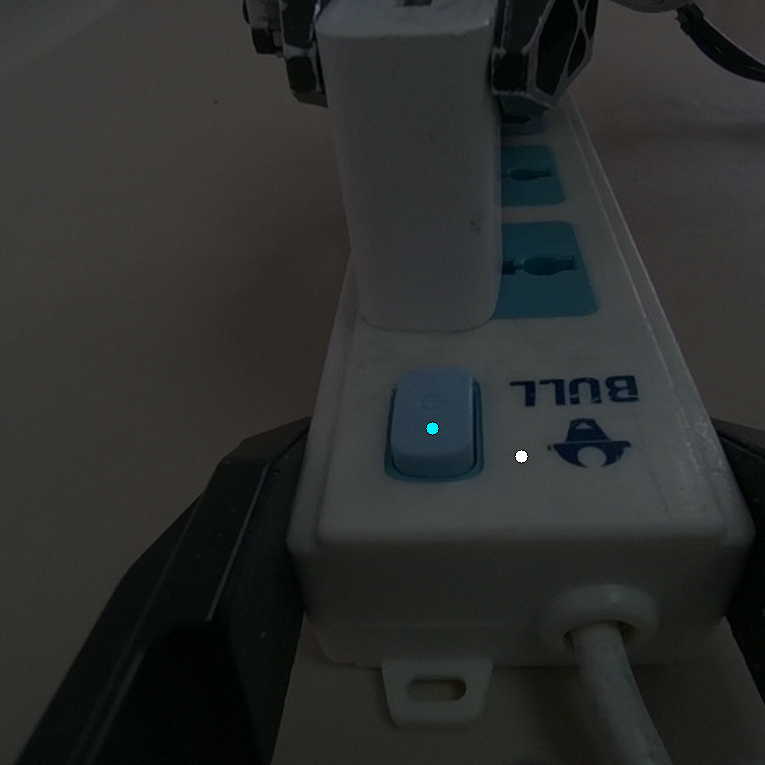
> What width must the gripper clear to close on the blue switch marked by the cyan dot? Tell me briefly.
roughly 0.5 inches
